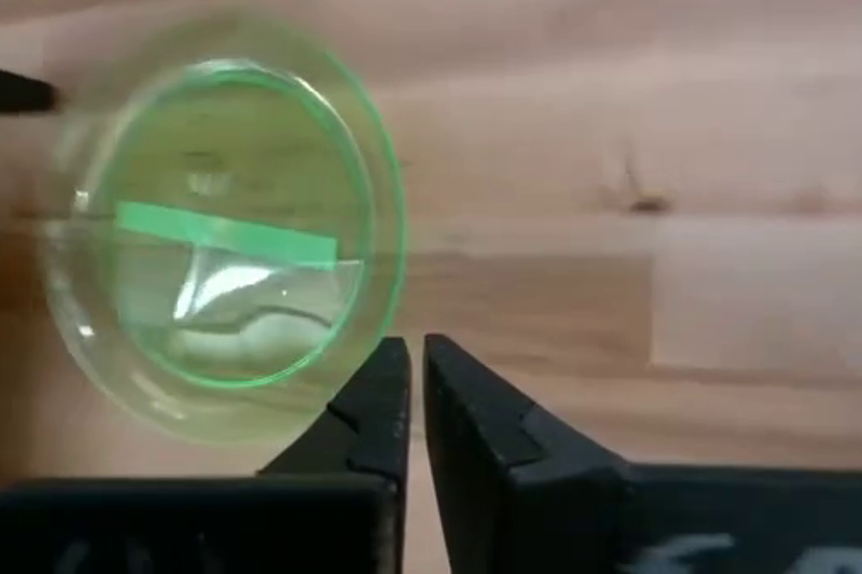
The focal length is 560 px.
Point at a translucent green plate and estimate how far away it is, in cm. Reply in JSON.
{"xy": [224, 249], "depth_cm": 22.1}
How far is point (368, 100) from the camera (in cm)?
19.8
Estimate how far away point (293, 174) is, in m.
0.209
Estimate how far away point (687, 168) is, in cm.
16.5
